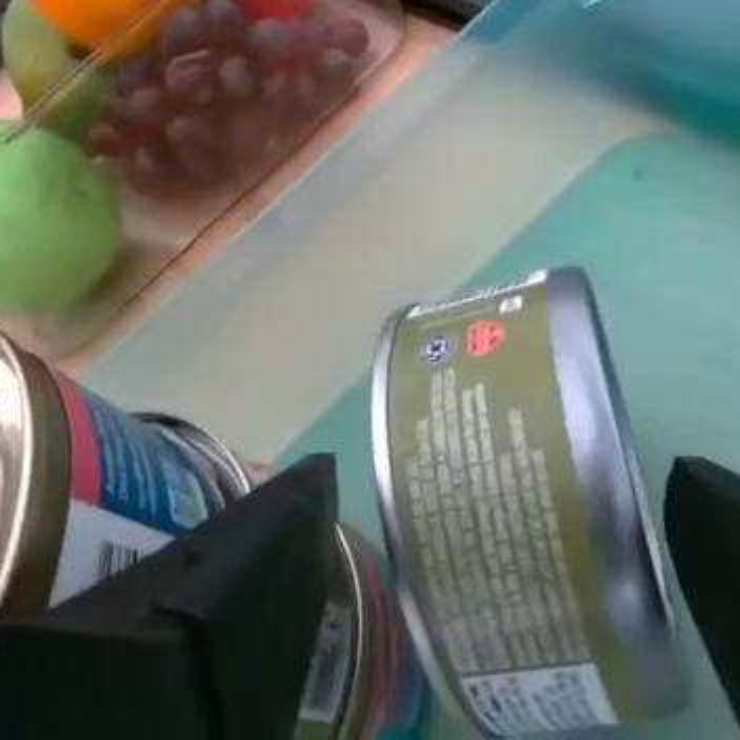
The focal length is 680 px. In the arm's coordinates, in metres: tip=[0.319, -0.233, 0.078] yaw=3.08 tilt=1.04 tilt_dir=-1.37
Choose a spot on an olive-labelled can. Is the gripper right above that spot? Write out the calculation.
Olive-labelled can: pixel (516, 488)
Spot straight below the gripper: (500, 484)
Error right in the picture ~ 0.005 m
Error up in the picture ~ -0.007 m
Picture right, in the arm's axes = (cos(yaw), sin(yaw)) = (cos(3.08), sin(3.08)) = (-0.998, 0.062)
Picture up, in the arm's axes = (-sin(yaw), cos(yaw)) = (-0.062, -0.998)
Move = error right * picture right + error up * picture up = 0.005 * (-0.998, 0.062) + (-0.007) * (-0.062, -0.998) = (-0.005, 0.007) m
Target = tip + move = (0.319, -0.233) + (-0.005, 0.007) = (0.314, -0.226) m
Distance to move = sqrt((-0.005)**2 + 0.007**2) = 0.009 m
Lined up (within 0.02 m)? 0.009 < 0.02, so yes
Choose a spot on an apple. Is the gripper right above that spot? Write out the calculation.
Apple: pixel (7, 215)
Spot straight below the gripper: (500, 484)
Error right in the picture ~ -0.184 m
Error up in the picture ~ 0.143 m
Picture right, in the arm's axes = (cos(yaw), sin(yaw)) = (cos(3.08), sin(3.08)) = (-0.998, 0.062)
Picture up, in the arm's axes = (-sin(yaw), cos(yaw)) = (-0.062, -0.998)
Move = error right * picture right + error up * picture up = -0.184 * (-0.998, 0.062) + 0.143 * (-0.062, -0.998) = (0.175, -0.154) m
Target = tip + move = (0.319, -0.233) + (0.175, -0.154) = (0.494, -0.387) m
Distance to move = sqrt(0.175**2 + (-0.154)**2) = 0.233 m
Lined up (within 0.02 m)? 0.233 >= 0.02, so no
